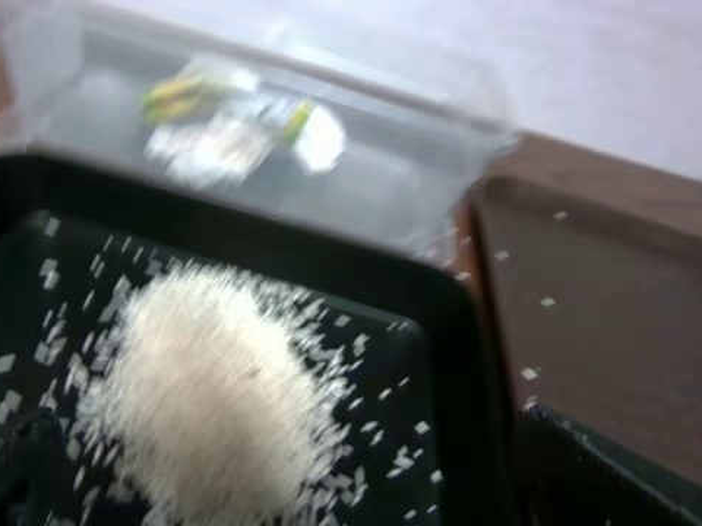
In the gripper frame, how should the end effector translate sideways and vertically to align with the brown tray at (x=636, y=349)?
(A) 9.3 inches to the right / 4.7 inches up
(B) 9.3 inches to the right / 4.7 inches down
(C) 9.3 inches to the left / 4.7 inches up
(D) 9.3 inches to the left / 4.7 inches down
B

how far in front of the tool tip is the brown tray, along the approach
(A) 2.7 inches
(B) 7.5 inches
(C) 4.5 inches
B

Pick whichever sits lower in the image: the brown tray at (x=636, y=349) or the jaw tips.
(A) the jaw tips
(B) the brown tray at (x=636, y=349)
A

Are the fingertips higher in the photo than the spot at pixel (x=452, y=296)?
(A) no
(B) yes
A

